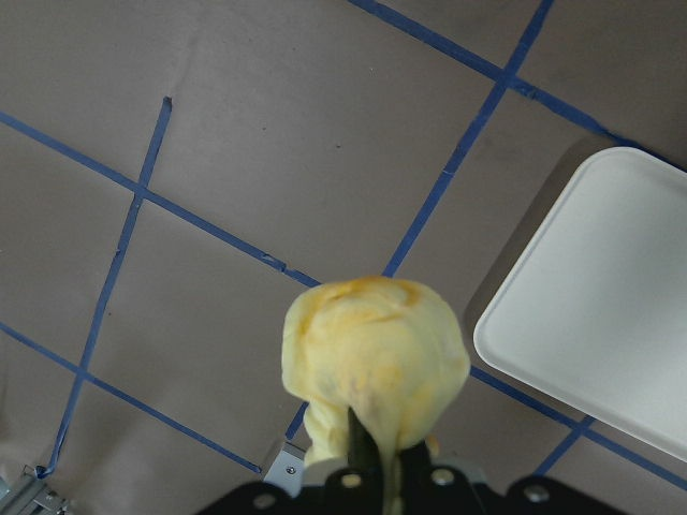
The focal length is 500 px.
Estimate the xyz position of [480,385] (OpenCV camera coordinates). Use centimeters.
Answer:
(12.7, 12.9, 48.4)

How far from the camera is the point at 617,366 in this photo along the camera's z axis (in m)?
0.450

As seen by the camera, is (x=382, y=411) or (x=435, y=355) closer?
(x=382, y=411)

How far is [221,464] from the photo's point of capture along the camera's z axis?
58.4 centimetres

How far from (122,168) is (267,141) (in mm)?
150

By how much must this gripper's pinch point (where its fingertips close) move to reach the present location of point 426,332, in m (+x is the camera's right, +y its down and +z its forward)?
(0.016, -0.032, 0.016)

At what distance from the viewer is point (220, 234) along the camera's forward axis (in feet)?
1.573

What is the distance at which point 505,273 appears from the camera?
44.1 centimetres

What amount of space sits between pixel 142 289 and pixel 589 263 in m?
0.433

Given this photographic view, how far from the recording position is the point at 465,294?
17.93 inches

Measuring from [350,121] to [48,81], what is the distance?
28.6 cm

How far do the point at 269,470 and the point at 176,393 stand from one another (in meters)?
0.138

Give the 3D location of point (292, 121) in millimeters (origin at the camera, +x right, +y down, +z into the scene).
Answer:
(-50, -115, 429)

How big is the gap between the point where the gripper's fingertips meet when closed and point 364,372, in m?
0.022

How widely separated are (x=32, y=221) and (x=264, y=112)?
0.283 m

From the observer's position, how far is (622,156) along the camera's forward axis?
388mm

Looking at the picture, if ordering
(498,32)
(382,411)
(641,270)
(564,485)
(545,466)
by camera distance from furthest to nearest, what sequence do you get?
(545,466)
(641,270)
(498,32)
(382,411)
(564,485)

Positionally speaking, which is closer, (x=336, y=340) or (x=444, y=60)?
(x=336, y=340)

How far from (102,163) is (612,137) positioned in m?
0.452

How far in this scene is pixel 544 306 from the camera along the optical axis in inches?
17.45

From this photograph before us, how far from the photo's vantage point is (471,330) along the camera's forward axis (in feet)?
1.533

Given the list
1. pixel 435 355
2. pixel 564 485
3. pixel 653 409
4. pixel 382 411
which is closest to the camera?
pixel 564 485

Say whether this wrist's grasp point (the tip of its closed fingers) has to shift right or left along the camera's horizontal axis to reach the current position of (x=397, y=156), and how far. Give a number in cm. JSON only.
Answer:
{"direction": "right", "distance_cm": 3.0}

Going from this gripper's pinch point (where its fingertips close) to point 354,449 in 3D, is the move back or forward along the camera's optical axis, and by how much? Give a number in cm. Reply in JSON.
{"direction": "back", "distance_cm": 3.0}

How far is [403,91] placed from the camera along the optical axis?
0.404 metres

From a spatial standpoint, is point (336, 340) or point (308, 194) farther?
point (308, 194)

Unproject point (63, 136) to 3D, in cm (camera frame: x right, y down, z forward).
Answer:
(-27.4, -11.3, 47.4)
